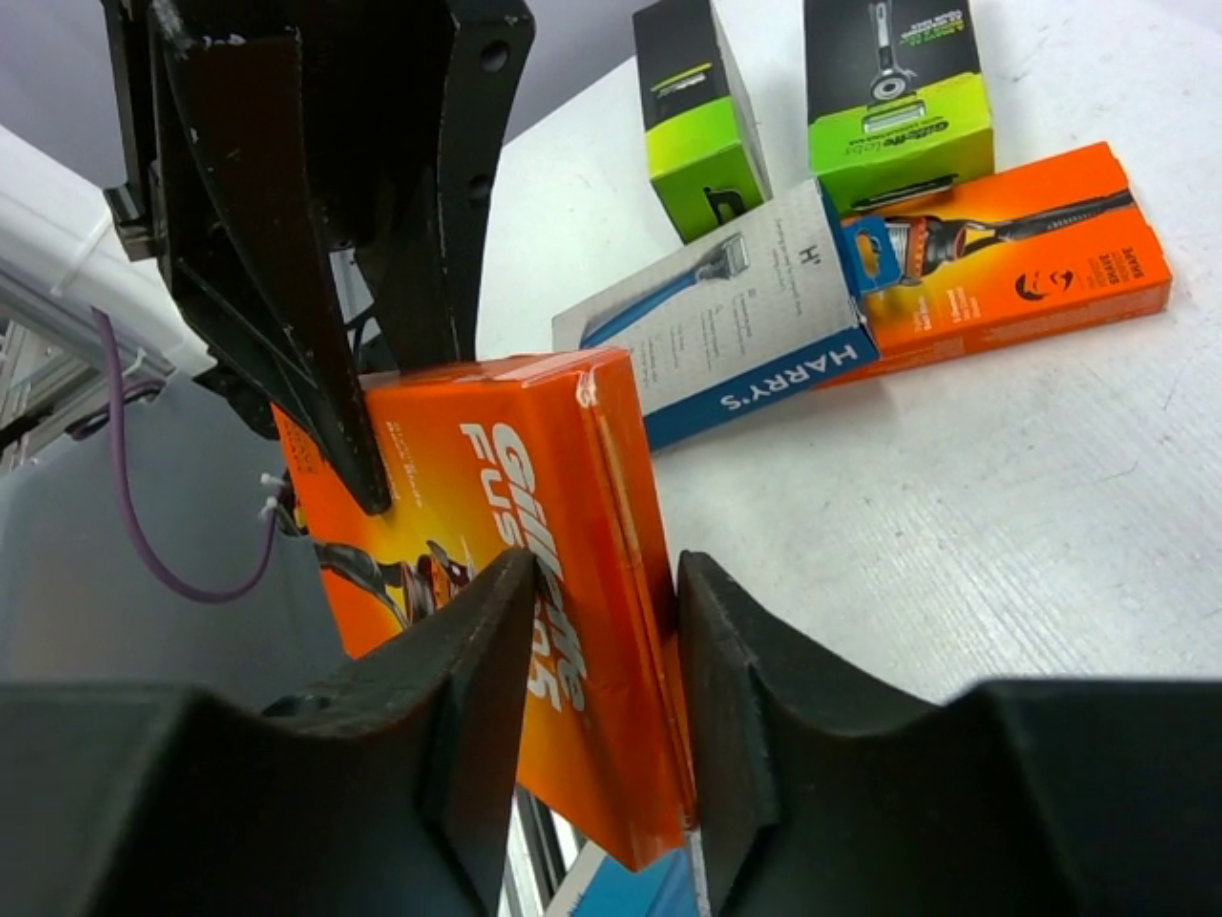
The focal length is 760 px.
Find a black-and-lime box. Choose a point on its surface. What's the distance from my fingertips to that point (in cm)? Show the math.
Where the fingertips would meet: pixel (592, 550), depth ≈ 14.9 cm
Black-and-lime box: pixel (898, 100), depth ≈ 43.3 cm
Forward = object depth − fingertip depth = 43.3 − 14.9 = 28.4 cm
Right of the fingertips ≈ 17.2 cm
Down from the fingertips ≈ -22.5 cm
Total distance = √(forward² + right² + down²) = √(28.4² + 17.2² + (-22.5)²) = 40.1 cm
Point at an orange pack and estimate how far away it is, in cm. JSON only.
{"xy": [1041, 249], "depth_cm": 37.9}
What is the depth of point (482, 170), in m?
0.180
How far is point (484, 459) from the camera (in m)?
0.146
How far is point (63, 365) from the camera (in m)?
0.898
